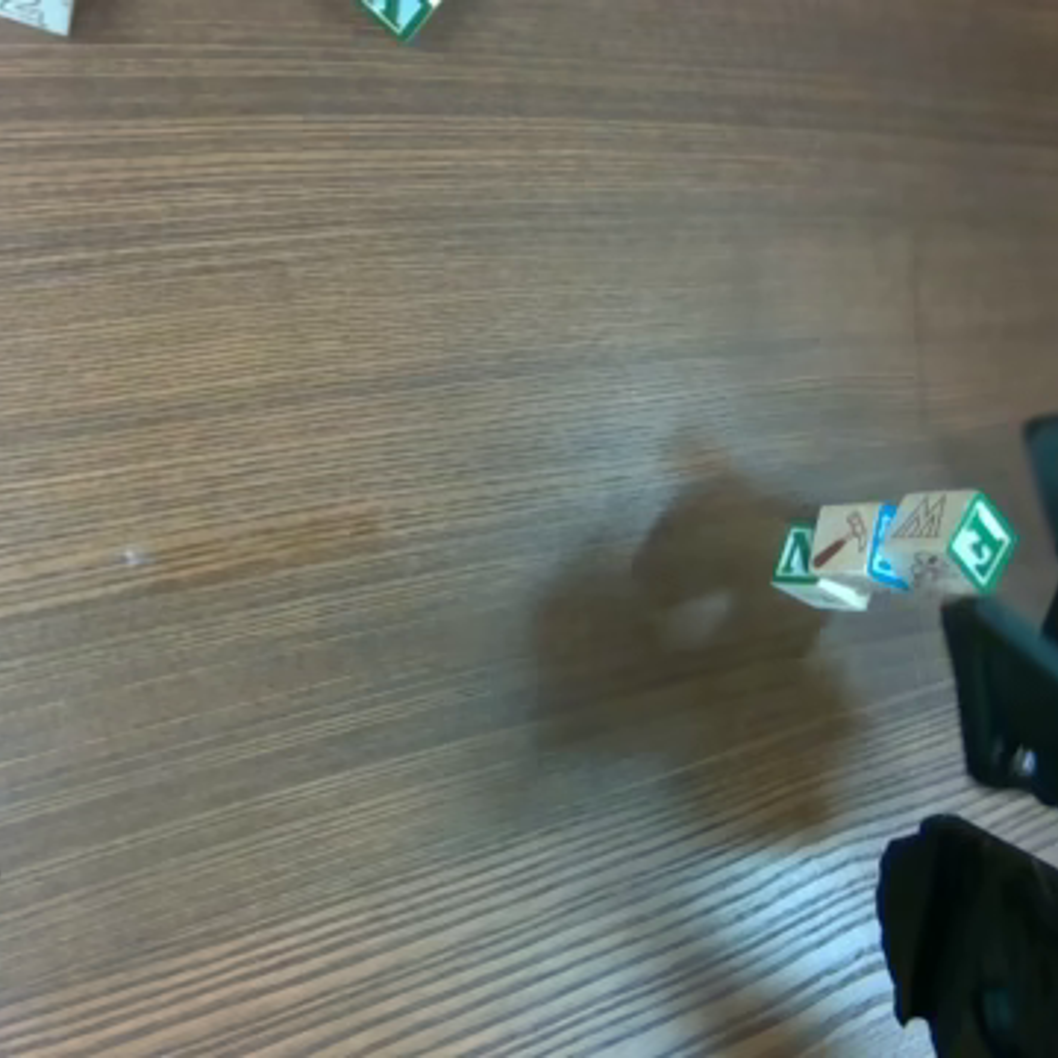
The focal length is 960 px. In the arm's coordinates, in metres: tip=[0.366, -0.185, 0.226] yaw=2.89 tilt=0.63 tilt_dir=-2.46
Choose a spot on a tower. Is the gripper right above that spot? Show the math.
Tower: at (889, 551)
Where the gripper would land: (155, 652)
Gap right in the image: about 0.261 m
Gap up in the image: about 0.038 m
Image right, in the arm's axes = (cos(yaw), sin(yaw)) = (cos(2.89), sin(2.89)) = (-0.969, 0.249)
Image up, in the arm's axes = (-sin(yaw), cos(yaw)) = (-0.249, -0.969)
Move = gap right * image right + gap up * image up = 0.261 * (-0.969, 0.249) + 0.038 * (-0.249, -0.969) = (-0.262, 0.028) m
New position = tip + move = (0.366, -0.185) + (-0.262, 0.028) = (0.104, -0.157) m
Distance to move = sqrt((-0.262)^2 + 0.028^2) = 0.263 m
Lined up (within 0.02 m)? 0.263 >= 0.02, so no
